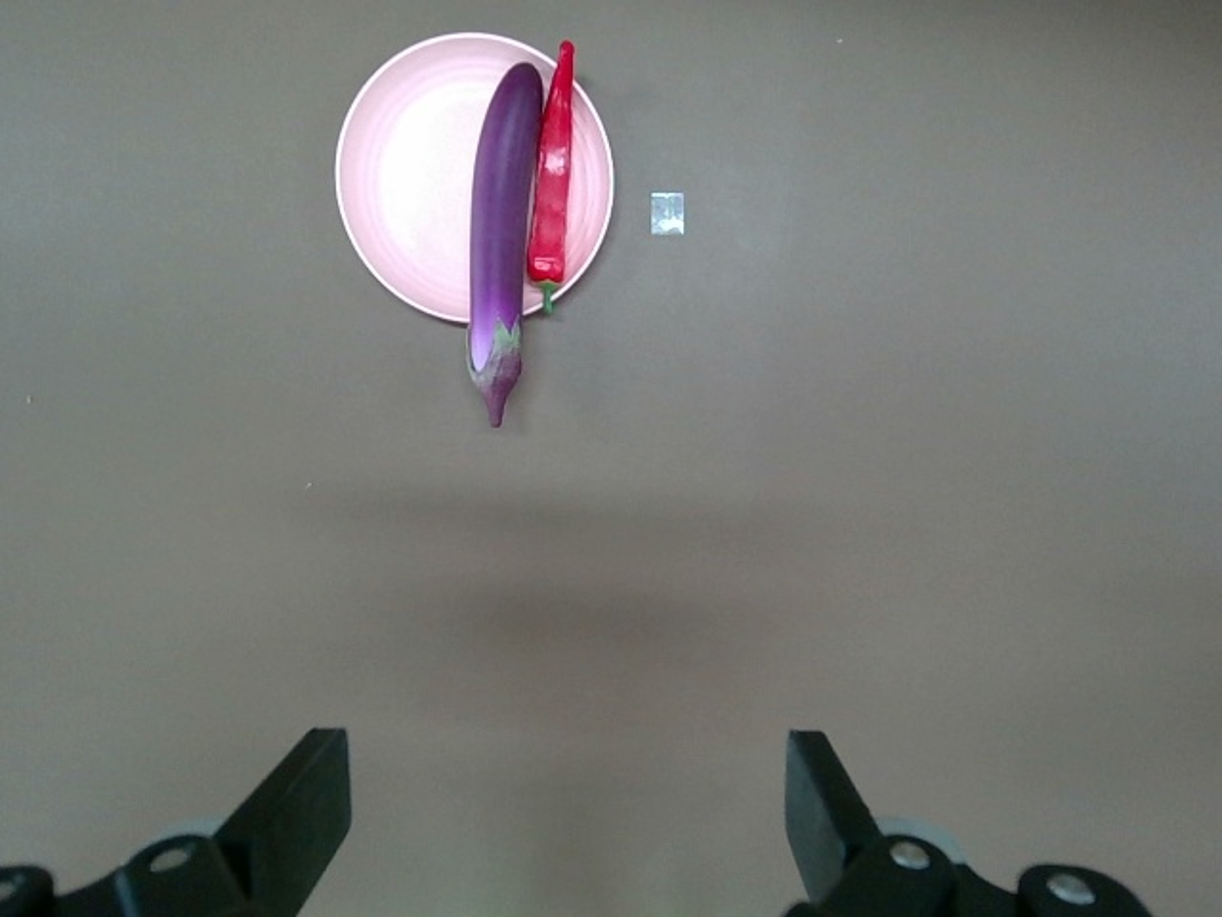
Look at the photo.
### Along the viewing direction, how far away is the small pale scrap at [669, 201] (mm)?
549 mm.

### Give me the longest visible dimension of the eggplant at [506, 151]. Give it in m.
0.228 m.

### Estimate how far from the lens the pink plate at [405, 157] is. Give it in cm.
53.7 cm.

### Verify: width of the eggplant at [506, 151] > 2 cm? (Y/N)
Y.

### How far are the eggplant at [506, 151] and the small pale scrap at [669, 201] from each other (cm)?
12.6 cm.

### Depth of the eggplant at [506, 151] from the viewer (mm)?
492 mm.

